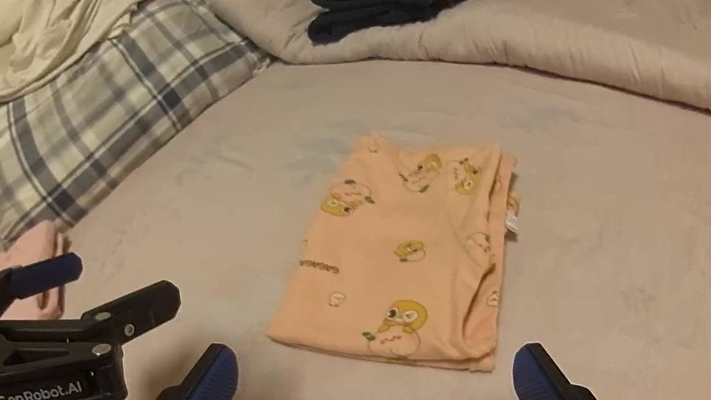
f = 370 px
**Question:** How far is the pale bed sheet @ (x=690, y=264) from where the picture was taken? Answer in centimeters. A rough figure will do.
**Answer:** About 21 cm.

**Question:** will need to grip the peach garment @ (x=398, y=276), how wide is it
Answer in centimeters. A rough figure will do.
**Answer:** About 13 cm.

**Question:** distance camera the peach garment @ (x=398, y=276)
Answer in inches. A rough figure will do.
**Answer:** About 9 in.

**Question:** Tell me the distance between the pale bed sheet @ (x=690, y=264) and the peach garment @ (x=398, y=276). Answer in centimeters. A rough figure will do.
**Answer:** About 22 cm.

